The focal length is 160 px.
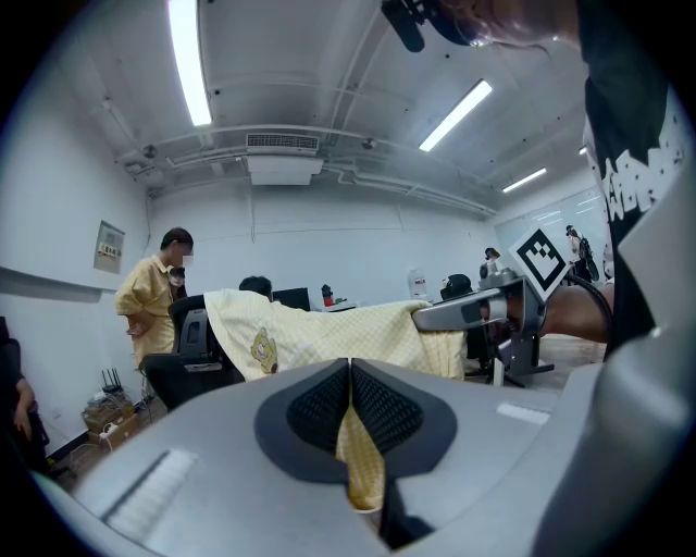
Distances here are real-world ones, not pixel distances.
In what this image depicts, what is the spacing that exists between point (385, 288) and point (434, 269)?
1.302 m

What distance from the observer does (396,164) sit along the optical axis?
282.1cm

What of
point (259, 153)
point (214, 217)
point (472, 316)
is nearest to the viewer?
point (472, 316)

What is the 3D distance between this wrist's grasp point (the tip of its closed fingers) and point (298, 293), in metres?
1.774

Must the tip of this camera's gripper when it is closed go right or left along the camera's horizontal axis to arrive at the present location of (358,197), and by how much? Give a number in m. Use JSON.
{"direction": "right", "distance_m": 0.181}

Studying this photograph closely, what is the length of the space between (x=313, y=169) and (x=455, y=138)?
2836mm

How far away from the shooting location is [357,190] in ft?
9.385

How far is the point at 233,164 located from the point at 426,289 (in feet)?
12.832

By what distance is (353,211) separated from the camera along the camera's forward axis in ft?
9.100

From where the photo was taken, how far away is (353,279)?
2600 mm

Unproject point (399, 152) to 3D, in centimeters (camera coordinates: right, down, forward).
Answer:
(97.3, -235.5, 259.2)

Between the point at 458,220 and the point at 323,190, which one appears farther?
the point at 458,220

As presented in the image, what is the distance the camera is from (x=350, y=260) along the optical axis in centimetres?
262.5

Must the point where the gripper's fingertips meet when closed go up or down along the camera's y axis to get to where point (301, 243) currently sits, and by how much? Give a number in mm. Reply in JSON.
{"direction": "up", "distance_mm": 572}

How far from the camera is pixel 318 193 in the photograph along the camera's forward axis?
2.600 metres

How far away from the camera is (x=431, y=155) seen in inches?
86.09

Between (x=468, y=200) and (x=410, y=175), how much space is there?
5.286 feet

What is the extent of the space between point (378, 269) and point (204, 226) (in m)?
2.852

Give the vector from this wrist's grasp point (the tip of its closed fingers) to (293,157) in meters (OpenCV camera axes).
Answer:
(-0.727, -1.629, 1.701)

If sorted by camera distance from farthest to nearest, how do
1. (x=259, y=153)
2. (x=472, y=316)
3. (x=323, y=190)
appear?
(x=323, y=190) > (x=259, y=153) > (x=472, y=316)

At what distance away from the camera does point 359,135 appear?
1696mm

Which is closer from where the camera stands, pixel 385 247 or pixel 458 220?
pixel 385 247

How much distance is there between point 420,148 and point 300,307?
104.80 inches

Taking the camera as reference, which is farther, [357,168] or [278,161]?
[357,168]

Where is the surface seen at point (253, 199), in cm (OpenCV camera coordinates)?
(-147.7, -122.2, 223.5)

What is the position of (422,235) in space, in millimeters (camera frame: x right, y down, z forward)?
(1563, -880, 3225)

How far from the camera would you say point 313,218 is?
252.2 centimetres
